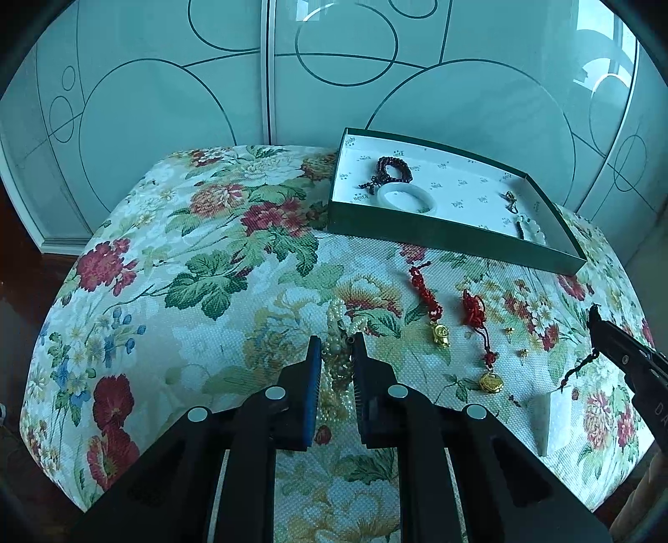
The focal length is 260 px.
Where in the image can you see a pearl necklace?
[336,329]

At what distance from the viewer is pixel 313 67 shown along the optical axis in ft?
0.948

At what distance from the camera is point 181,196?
267mm

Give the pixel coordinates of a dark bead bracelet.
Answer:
(392, 168)

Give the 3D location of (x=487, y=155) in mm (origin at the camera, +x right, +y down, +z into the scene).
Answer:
(276, -227, 370)

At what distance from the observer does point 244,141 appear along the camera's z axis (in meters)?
0.393

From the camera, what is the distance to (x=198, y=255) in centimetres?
20.9

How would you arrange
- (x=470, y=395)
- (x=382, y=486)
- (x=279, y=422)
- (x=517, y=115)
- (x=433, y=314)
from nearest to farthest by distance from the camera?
1. (x=279, y=422)
2. (x=382, y=486)
3. (x=470, y=395)
4. (x=433, y=314)
5. (x=517, y=115)

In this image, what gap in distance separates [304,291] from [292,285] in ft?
0.037

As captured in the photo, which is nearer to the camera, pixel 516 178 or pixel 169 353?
pixel 169 353

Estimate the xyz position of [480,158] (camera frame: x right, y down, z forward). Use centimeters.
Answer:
(23.4, -19.7, 33.6)

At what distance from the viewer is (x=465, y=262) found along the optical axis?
22.8 cm

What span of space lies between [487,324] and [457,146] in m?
0.339

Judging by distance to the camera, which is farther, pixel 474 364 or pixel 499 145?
pixel 499 145

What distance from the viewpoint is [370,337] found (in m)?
0.174

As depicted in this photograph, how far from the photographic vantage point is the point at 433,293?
202mm

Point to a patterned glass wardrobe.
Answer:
[267,84]

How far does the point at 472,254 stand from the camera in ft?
0.765

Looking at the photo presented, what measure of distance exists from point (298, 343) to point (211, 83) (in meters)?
0.435

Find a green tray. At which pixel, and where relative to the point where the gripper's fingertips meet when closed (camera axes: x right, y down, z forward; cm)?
(439, 240), offset (9.6, -7.1, 9.4)

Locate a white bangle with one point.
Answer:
(407, 198)

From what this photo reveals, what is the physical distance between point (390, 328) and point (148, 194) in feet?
1.140
